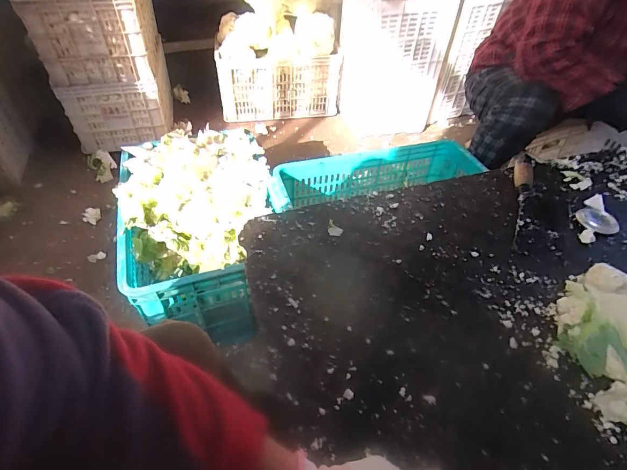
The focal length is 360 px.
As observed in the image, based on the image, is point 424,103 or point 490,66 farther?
point 424,103

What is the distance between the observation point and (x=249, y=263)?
585mm

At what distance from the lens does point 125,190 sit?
0.80 metres

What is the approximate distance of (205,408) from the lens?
0.989 ft

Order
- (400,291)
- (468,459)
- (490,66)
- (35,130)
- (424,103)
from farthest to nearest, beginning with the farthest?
(424,103)
(35,130)
(490,66)
(400,291)
(468,459)

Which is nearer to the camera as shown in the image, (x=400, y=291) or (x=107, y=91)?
(x=400, y=291)

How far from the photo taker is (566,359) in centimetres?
48.8

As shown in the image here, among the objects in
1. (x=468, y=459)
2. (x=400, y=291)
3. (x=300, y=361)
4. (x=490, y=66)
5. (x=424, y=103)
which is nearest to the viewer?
(x=468, y=459)

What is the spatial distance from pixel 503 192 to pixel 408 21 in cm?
84.1

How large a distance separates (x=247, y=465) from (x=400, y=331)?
0.28m

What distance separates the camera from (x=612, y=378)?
445 millimetres

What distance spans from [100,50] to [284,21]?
826 millimetres

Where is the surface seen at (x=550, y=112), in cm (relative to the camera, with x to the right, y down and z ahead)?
(53.5, -27.9, 85.7)

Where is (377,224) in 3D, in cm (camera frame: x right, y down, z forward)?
(11.2, -2.0, 65.8)

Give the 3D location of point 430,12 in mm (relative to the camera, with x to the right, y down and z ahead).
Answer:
(400, -771, 1277)

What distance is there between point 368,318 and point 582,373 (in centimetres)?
26.7

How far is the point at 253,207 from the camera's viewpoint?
860 millimetres

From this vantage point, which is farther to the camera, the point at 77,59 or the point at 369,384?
the point at 77,59

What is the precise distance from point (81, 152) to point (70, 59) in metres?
0.33

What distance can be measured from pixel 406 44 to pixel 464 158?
568mm

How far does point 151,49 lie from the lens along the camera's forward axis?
1300 millimetres

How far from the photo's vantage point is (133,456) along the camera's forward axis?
0.888 ft

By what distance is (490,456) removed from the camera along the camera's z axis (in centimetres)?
40.3
